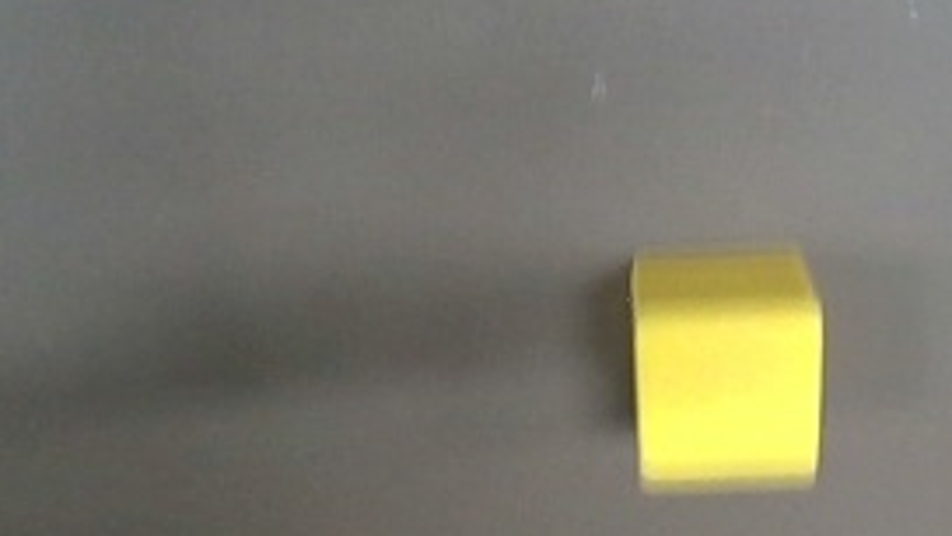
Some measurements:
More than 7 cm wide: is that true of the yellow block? No.
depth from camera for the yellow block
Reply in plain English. 36.7 cm.
